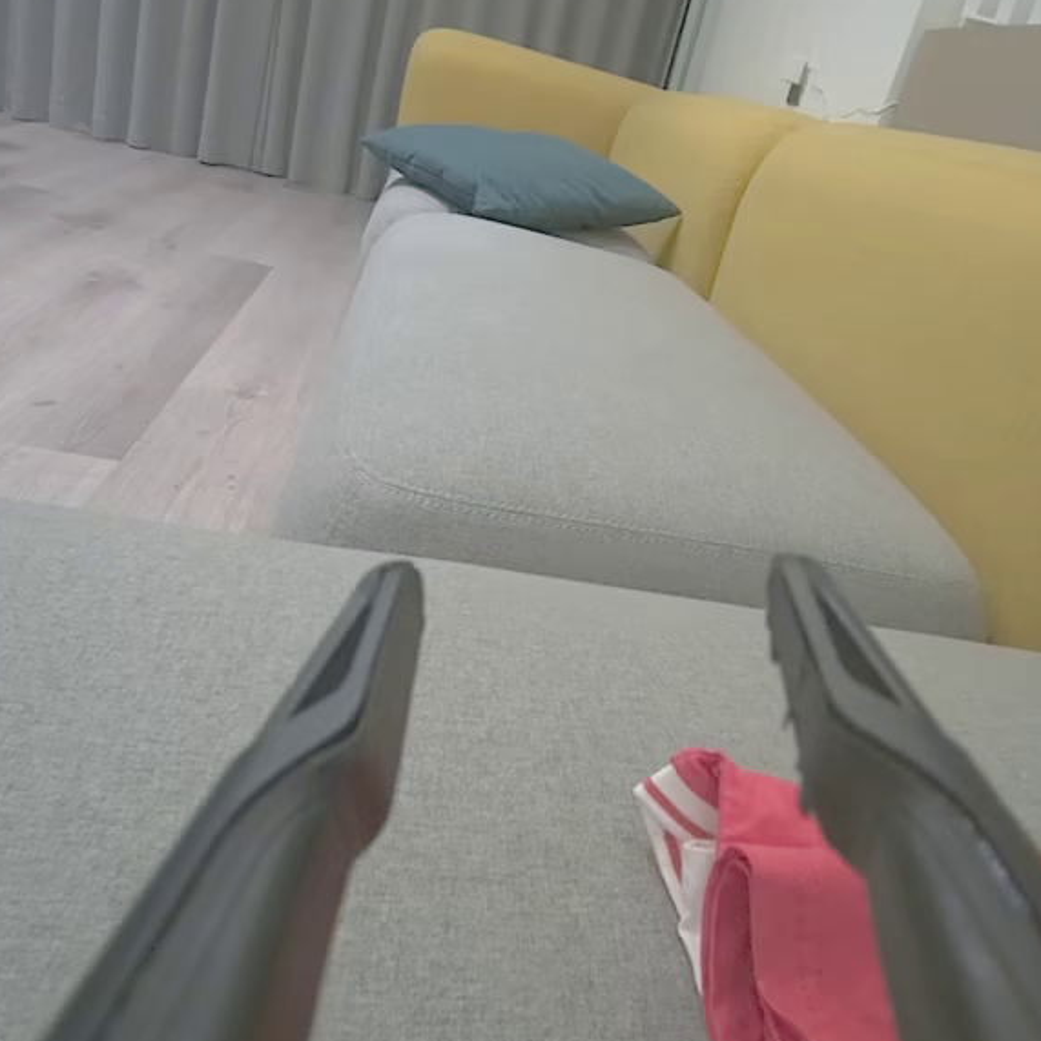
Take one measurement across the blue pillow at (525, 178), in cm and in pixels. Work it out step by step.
True size ≈ 65.3 cm
Edges: (363, 141), (677, 214)
Size in the image = √((677 - 363)² + (214 - 141)²) = 322 px
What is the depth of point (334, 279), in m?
2.309
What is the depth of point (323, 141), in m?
3.437
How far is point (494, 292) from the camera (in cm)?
102.7
